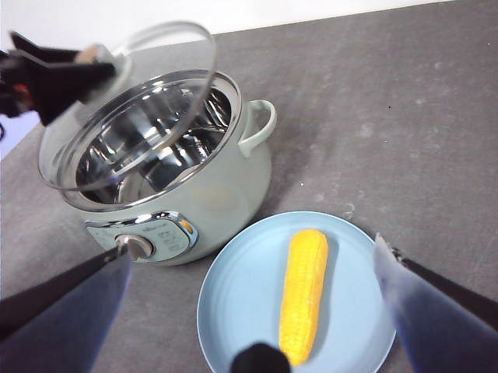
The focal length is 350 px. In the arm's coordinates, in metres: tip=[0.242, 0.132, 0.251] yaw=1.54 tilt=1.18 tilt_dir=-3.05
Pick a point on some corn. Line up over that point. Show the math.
Corn: at (308, 246)
Where the gripper would land: below the picture
Error right in the picture ≈ 0.003 m
Error up in the picture ≈ 0.135 m
Picture right, in the arm's axes = (cos(yaw), sin(yaw)) = (cos(1.54), sin(1.54)) = (0.031, 1.000)
Picture up, in the arm's axes = (-sin(yaw), cos(yaw)) = (-1.000, 0.031)
Move = error right * picture right + error up * picture up = 0.003 * (0.031, 1.000) + 0.135 * (-1.000, 0.031) = (-0.135, 0.007) m
New position = tip + move = (0.242, 0.132) + (-0.135, 0.007) = (0.107, 0.139) m
Distance to move = sqrt((-0.135)^2 + 0.007^2) = 0.135 m
Lined up already (within 0.02 m)? 0.135 >= 0.02, so no
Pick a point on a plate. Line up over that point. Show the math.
Plate: at (241, 291)
Where the gripper would land: below the picture
Error right in the picture ≈ -0.080 m
Error up in the picture ≈ 0.119 m
Picture right, in the arm's axes = (cos(yaw), sin(yaw)) = (cos(1.54), sin(1.54)) = (0.031, 1.000)
Picture up, in the arm's axes = (-sin(yaw), cos(yaw)) = (-1.000, 0.031)
Move = error right * picture right + error up * picture up = -0.080 * (0.031, 1.000) + 0.119 * (-1.000, 0.031) = (-0.121, -0.076) m
New position = tip + move = (0.242, 0.132) + (-0.121, -0.076) = (0.121, 0.056) m
Distance to move = sqrt((-0.121)^2 + (-0.076)^2) = 0.143 m
Lined up already (within 0.02 m)? 0.143 >= 0.02, so no
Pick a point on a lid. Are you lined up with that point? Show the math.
Lid: at (120, 127)
Where the gripper would land: below the picture
Error right in the picture ≈ -0.227 m
Error up in the picture ≈ 0.328 m
Picture right, in the arm's axes = (cos(yaw), sin(yaw)) = (cos(1.54), sin(1.54)) = (0.031, 1.000)
Picture up, in the arm's axes = (-sin(yaw), cos(yaw)) = (-1.000, 0.031)
Move = error right * picture right + error up * picture up = -0.227 * (0.031, 1.000) + 0.328 * (-1.000, 0.031) = (-0.335, -0.217) m
New position = tip + move = (0.242, 0.132) + (-0.335, -0.217) = (-0.093, -0.085) m
Distance to move = sqrt((-0.335)^2 + (-0.217)^2) = 0.399 m
Lined up (within 0.02 m)? 0.399 >= 0.02, so no
